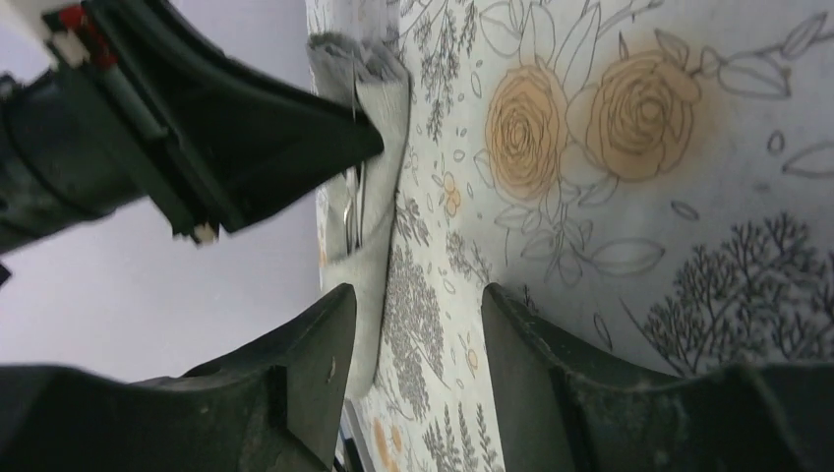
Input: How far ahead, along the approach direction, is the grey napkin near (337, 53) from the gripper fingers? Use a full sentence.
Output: To be level with the grey napkin near (337, 53), the gripper must still advance 14.4 cm.
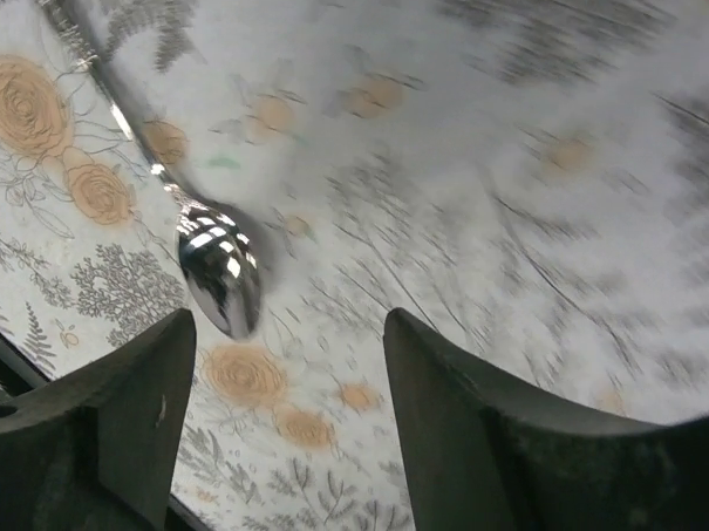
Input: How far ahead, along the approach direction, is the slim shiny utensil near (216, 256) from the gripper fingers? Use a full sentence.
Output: To be level with the slim shiny utensil near (216, 256), the gripper must still advance 3.8 cm.
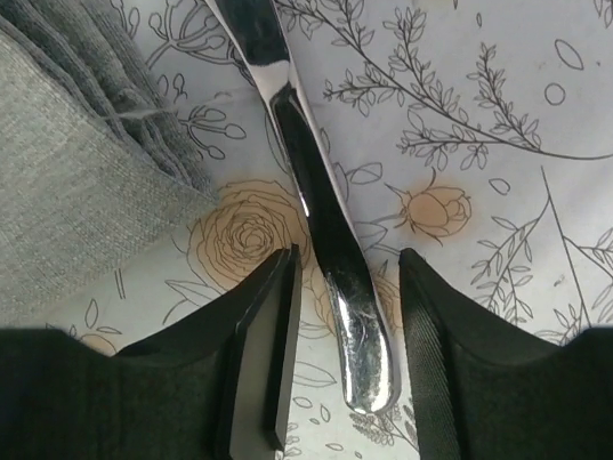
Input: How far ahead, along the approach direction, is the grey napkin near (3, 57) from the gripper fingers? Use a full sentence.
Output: To be level with the grey napkin near (3, 57), the gripper must still advance 0.5 cm.
